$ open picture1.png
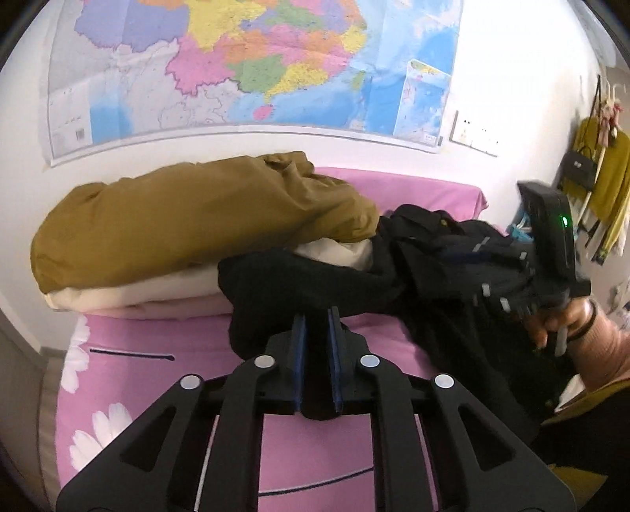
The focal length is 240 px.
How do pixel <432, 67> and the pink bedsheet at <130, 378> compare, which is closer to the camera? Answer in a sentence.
The pink bedsheet at <130, 378> is nearer the lens.
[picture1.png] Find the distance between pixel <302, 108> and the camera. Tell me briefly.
Maybe 36.7cm.
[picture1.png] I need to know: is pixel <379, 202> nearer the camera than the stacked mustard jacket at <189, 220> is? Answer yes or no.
no
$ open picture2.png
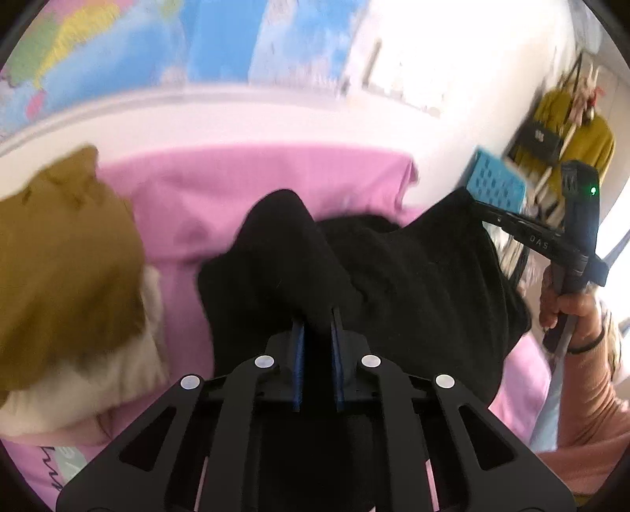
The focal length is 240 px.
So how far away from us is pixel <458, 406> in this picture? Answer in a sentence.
That's 5.0cm.
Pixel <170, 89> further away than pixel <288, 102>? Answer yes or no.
no
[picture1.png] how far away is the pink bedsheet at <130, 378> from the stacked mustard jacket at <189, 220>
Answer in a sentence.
My estimate is 18.2cm.
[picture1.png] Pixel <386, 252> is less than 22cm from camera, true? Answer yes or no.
no
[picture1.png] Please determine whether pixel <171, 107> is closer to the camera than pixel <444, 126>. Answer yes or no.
yes
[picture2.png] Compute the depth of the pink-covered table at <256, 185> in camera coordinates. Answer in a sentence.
I'd say 32.3cm.
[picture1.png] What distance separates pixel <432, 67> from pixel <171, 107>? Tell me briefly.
Roughly 51.1cm in a straight line.
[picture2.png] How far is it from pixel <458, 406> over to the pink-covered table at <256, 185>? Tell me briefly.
Best guess: 33.2cm.
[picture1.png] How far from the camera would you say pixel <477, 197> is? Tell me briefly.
About 64.6cm.
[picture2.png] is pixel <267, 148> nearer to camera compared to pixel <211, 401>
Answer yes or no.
no
